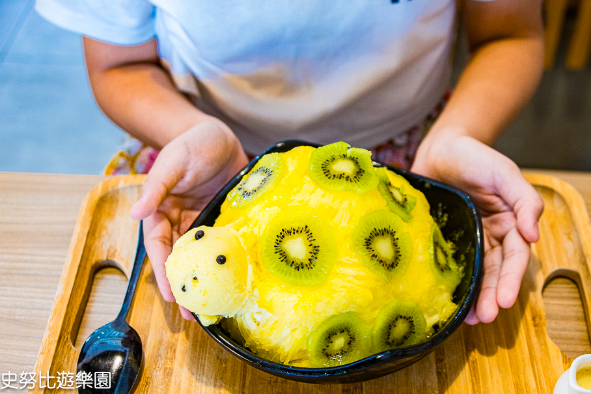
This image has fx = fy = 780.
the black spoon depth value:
53.3 centimeters
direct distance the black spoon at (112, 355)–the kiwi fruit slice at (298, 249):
15.8 centimeters
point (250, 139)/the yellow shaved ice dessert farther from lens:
point (250, 139)
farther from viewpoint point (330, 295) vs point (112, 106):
point (112, 106)
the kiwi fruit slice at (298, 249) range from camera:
48.3 centimeters
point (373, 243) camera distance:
49.2 centimeters
